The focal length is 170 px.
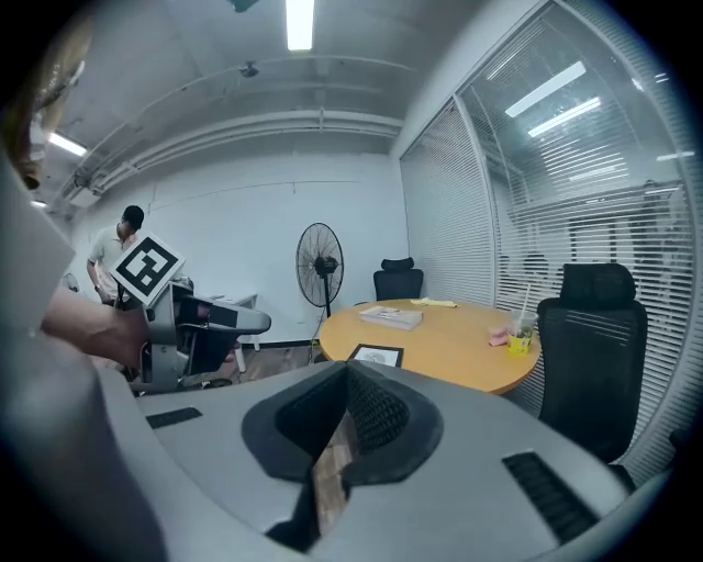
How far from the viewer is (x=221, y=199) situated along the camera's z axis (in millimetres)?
1796

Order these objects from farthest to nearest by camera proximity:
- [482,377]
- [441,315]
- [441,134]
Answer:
[441,134] → [441,315] → [482,377]

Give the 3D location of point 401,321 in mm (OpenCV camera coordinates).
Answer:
(218, 186, 677)

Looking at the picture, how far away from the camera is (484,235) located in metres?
0.90

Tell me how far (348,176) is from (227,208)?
5.476 feet

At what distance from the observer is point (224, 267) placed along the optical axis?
1844mm

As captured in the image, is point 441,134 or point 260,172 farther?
point 260,172

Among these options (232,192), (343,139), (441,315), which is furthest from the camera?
(343,139)

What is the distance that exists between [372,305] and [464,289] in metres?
0.72

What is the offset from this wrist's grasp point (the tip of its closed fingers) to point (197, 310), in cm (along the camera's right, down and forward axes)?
(-17.1, -1.5, 4.5)

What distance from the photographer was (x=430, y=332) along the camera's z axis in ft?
2.03

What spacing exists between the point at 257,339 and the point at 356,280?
4.940 ft

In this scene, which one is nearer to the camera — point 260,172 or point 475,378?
point 475,378

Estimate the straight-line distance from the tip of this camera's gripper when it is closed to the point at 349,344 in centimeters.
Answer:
50.6

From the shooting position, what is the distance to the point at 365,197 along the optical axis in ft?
6.72

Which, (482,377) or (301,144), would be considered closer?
(482,377)

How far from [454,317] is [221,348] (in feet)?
2.94

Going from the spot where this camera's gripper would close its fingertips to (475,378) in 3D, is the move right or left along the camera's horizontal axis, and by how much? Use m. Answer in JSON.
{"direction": "right", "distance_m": 0.315}

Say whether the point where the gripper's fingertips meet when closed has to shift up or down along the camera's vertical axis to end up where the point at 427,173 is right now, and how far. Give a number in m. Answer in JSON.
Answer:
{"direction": "up", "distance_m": 1.071}

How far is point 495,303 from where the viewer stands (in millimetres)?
853

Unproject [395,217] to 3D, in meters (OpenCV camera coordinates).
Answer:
(0.596, -0.777, 2.054)

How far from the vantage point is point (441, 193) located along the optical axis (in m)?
1.26

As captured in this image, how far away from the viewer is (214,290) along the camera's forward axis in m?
1.83

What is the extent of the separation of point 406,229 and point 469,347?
5.598 feet

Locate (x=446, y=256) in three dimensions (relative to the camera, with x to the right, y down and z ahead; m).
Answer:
(0.822, -0.181, 1.298)

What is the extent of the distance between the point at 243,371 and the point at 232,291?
1.01 m

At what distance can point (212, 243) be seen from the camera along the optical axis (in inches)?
71.12
